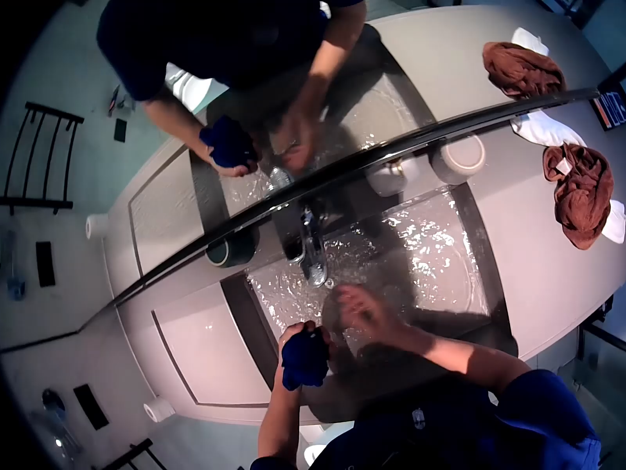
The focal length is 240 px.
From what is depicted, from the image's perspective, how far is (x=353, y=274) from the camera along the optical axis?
1.926 feet

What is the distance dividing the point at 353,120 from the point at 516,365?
2.143ft

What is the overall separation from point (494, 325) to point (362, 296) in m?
0.37

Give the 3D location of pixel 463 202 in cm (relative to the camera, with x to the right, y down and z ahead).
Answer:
(32.2, -7.3, 44.4)

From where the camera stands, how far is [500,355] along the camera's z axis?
25.9 centimetres

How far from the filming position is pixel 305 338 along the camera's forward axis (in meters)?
0.41

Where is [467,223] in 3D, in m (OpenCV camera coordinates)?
(0.344, -0.026, 0.458)

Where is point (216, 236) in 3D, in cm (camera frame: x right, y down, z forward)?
(-9.7, 0.1, 22.7)

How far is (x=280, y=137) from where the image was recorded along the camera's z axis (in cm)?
43.6

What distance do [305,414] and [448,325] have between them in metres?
0.43

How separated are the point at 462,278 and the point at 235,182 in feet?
2.24

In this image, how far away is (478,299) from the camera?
0.49m

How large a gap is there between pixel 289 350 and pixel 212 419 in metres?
0.56

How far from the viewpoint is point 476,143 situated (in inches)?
11.32

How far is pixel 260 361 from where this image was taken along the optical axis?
2.212 feet

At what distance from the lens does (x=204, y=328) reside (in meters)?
0.57

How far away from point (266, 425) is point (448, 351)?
0.35 m

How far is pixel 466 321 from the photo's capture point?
1.654 feet
